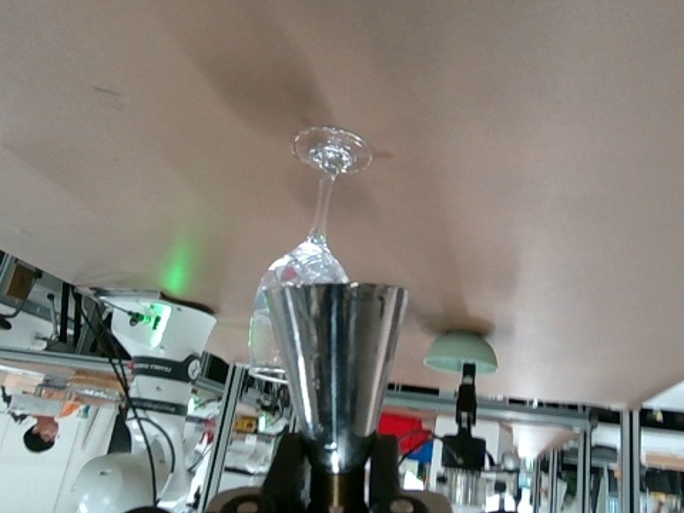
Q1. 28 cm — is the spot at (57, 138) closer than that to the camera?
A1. no

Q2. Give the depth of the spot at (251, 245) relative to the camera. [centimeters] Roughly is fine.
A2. 73

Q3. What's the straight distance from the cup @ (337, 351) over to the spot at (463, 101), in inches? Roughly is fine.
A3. 12

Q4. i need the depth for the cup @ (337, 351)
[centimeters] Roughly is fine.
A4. 14

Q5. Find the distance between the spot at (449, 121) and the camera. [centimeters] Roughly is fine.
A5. 41

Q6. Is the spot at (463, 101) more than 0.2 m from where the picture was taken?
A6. yes

